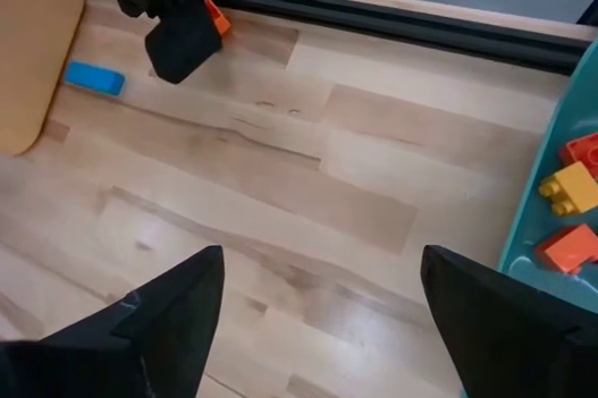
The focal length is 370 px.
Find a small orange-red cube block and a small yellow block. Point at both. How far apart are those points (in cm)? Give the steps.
Small orange-red cube block: at (572, 248), depth ≈ 24.9 cm
Small yellow block: at (572, 188), depth ≈ 25.4 cm
Offset in the image plane ≈ 4.1 cm
Depth offset = 25.4 - 24.9 = 0.5 cm
Total distance = √(offset in the image plane² + depth offset²) = √(4.1² + 0.5²) = 4.1 cm
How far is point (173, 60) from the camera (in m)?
0.302
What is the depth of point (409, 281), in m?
0.312
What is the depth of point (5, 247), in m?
0.456
